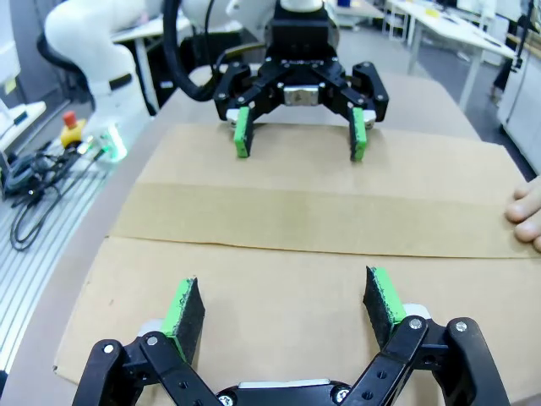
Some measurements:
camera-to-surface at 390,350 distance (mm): 81
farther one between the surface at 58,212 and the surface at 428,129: surface at 58,212
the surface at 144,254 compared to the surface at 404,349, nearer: surface at 404,349
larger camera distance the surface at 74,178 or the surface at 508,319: surface at 74,178
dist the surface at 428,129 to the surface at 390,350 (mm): 489
